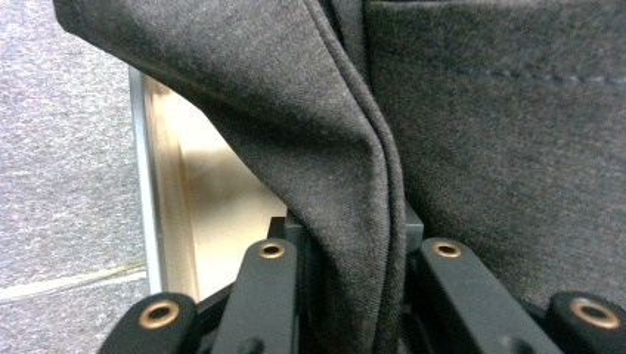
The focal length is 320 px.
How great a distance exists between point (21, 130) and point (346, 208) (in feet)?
2.977

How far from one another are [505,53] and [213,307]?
8.2 cm

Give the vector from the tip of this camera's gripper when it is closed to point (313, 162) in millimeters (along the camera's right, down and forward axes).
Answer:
(-9, -11, -32)

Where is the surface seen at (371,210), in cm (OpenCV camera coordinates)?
(1.3, 0.8, 7.4)

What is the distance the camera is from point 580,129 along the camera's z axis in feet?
0.221

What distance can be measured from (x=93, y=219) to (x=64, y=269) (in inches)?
4.36

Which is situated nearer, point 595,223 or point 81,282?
point 595,223

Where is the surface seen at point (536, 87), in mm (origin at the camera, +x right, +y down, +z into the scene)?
(48, -19, 69)

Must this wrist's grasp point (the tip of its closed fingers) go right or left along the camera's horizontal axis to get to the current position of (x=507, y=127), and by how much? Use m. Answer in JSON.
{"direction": "right", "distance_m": 0.035}

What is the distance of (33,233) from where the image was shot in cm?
65.3

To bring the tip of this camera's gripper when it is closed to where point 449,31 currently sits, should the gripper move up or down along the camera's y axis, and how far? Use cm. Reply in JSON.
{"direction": "up", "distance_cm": 4.1}

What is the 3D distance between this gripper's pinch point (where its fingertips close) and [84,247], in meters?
0.756

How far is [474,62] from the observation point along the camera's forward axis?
0.239 ft

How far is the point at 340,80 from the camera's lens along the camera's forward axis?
0.237ft

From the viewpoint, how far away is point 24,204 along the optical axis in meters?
0.663

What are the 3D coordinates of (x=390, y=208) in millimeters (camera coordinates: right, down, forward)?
(18, 7, 73)

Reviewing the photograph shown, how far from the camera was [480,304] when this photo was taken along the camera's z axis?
2.20 inches

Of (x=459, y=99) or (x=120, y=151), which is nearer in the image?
(x=459, y=99)

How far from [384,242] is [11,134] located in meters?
0.922

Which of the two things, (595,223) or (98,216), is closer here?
(595,223)

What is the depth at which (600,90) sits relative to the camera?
64 millimetres

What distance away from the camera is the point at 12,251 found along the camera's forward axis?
2.091ft

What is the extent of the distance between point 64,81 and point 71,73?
0.093 feet

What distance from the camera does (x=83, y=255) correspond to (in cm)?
66.6

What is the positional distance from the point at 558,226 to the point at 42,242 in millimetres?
854
